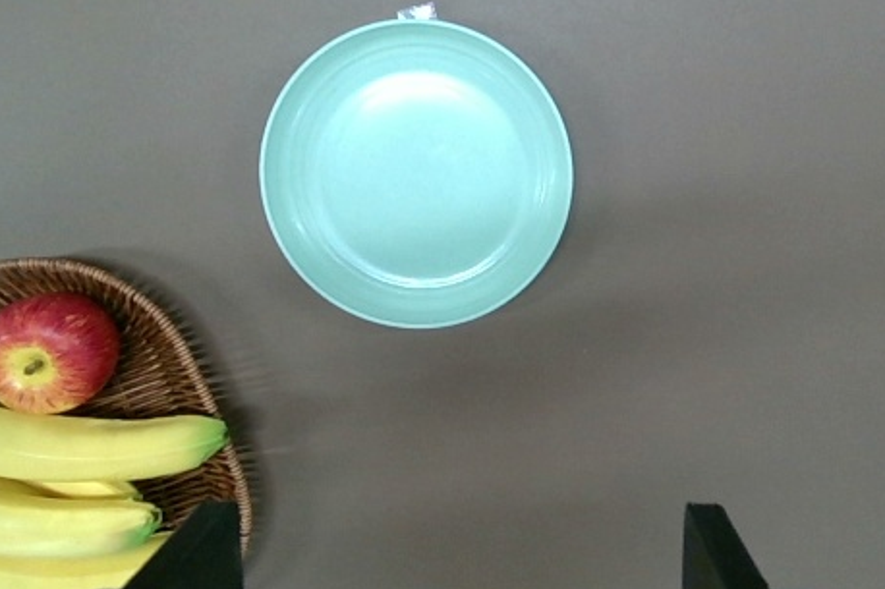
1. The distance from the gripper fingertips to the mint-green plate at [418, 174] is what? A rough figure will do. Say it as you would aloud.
thirty-five centimetres
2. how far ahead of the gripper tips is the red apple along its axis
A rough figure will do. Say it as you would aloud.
twenty-eight centimetres
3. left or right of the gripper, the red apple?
left
